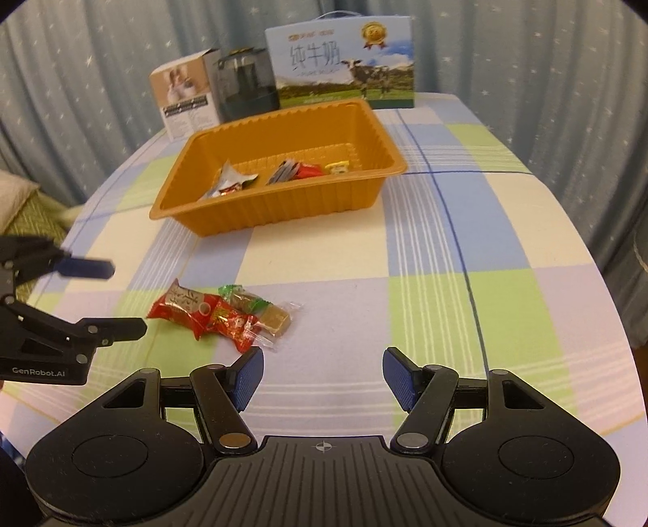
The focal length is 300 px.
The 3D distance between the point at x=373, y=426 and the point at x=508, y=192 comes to 32.2 cm.
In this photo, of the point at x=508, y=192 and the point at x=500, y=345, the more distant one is the point at x=508, y=192.
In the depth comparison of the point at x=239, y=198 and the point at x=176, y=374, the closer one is the point at x=176, y=374.
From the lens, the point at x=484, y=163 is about 36.8 cm away.
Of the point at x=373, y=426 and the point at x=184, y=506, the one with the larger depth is the point at x=373, y=426.
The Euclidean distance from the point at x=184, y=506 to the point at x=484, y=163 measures 46.6 cm.
